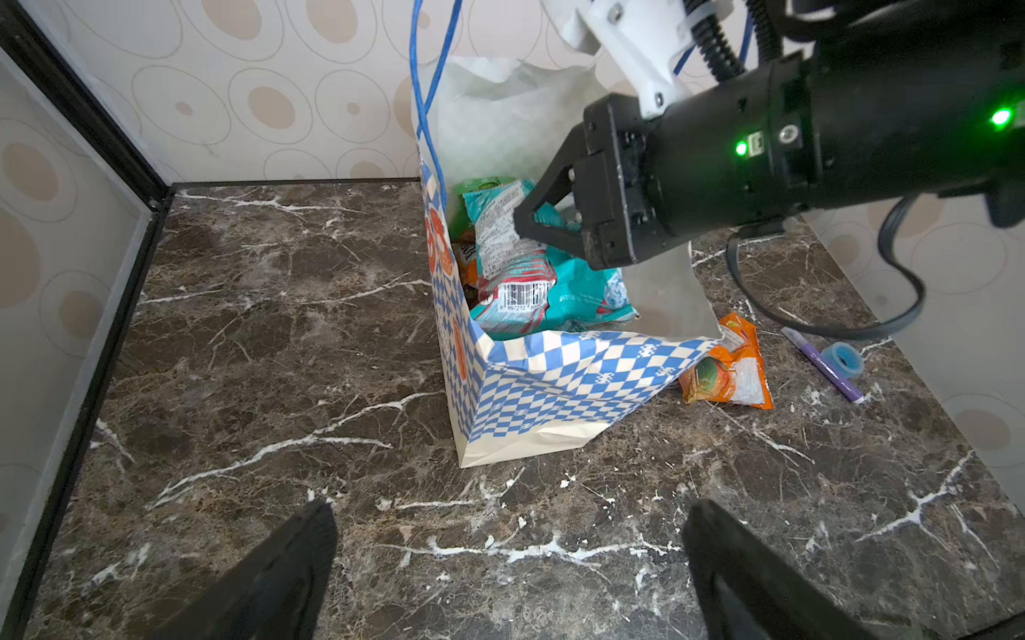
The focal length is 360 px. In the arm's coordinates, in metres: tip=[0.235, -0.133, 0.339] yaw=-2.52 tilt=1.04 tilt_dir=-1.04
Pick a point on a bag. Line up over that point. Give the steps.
Bag: pixel (554, 382)
Spot straight below the gripper: (461, 550)
Offset right in the image: about 0.045 m
Offset up in the image: about 0.080 m
Image right, in the arm's axes = (cos(yaw), sin(yaw)) = (cos(-2.52), sin(-2.52)) = (-0.813, -0.582)
Image up, in the arm's axes = (-sin(yaw), cos(yaw)) = (0.582, -0.813)
Move = offset right * image right + offset up * image up = 0.045 * (-0.813, -0.582) + 0.080 * (0.582, -0.813) = (0.010, -0.091) m
Goal = tip + move = (0.235, -0.133) + (0.010, -0.091) = (0.245, -0.224) m
Distance to move = sqrt(0.010^2 + (-0.091)^2) = 0.092 m
Lined up before the move (within 0.02 m)? 0.092 >= 0.02, so no
